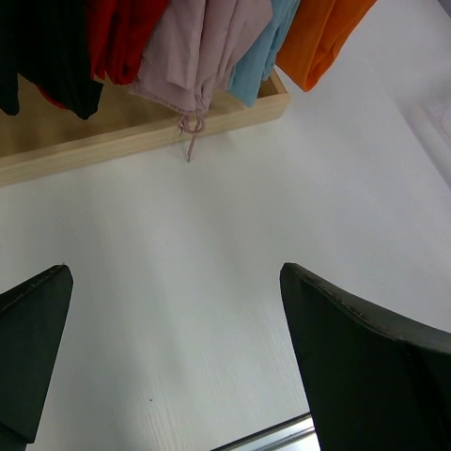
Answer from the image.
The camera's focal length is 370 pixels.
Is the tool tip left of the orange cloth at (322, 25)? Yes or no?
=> Yes
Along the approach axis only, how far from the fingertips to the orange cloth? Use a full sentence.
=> Projected onto the approach axis, the distance from the fingertips to the orange cloth comes to 0.335 m.
